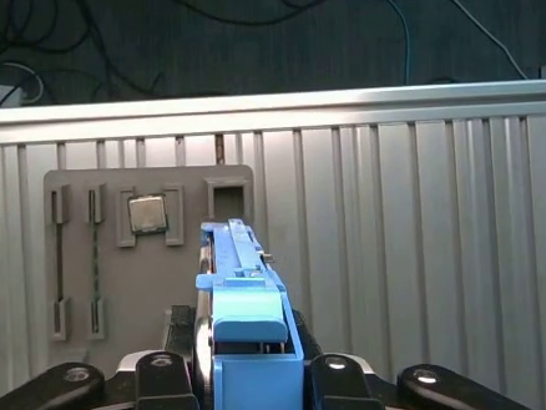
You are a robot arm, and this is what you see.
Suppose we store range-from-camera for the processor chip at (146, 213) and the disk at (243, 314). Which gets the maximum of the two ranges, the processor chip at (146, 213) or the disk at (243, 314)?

The processor chip.

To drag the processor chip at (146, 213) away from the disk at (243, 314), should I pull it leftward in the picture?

Yes.

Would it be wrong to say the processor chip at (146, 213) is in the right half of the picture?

Yes.

